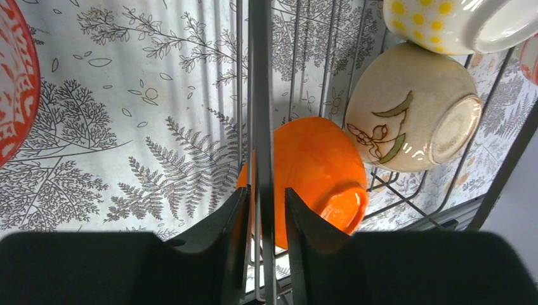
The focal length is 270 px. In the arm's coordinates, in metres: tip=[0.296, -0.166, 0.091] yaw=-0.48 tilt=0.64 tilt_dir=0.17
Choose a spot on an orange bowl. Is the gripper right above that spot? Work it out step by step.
Orange bowl: pixel (318, 165)
Spot straight below the gripper: (214, 136)
Gap right in the picture: about 0.044 m
Gap up in the picture: about -0.003 m
Picture right, in the arm's axes = (cos(yaw), sin(yaw)) = (cos(-0.48), sin(-0.48)) = (0.887, -0.462)
Picture up, in the arm's axes = (-sin(yaw), cos(yaw)) = (0.462, 0.887)
Move = gap right * picture right + gap up * picture up = 0.044 * (0.887, -0.462) + (-0.003) * (0.462, 0.887) = (0.038, -0.023) m
Goal = tip + move = (0.296, -0.166) + (0.038, -0.023) = (0.334, -0.189) m
Length of the move = sqrt(0.038^2 + (-0.023)^2) = 0.044 m
Lined up (within 0.02 m)? 0.044 >= 0.02, so no
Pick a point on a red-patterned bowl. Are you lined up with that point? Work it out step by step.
Red-patterned bowl: pixel (19, 66)
Spot straight below the gripper: (214, 136)
Gap right in the picture: about -0.089 m
Gap up in the picture: about 0.067 m
Picture right, in the arm's axes = (cos(yaw), sin(yaw)) = (cos(-0.48), sin(-0.48)) = (0.887, -0.462)
Picture up, in the arm's axes = (-sin(yaw), cos(yaw)) = (0.462, 0.887)
Move = gap right * picture right + gap up * picture up = -0.089 * (0.887, -0.462) + 0.067 * (0.462, 0.887) = (-0.048, 0.101) m
Goal = tip + move = (0.296, -0.166) + (-0.048, 0.101) = (0.248, -0.065) m
Length of the move = sqrt((-0.048)^2 + 0.101^2) = 0.112 m
Lined up (within 0.02 m)? 0.112 >= 0.02, so no
